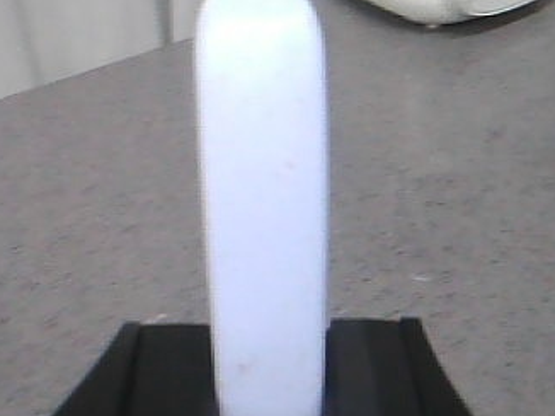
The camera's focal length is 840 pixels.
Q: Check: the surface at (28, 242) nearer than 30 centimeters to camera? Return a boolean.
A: False
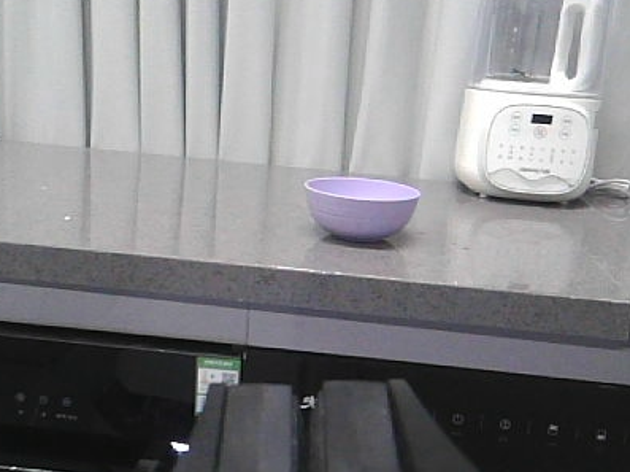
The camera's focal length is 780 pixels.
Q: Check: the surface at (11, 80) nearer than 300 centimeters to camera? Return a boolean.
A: True
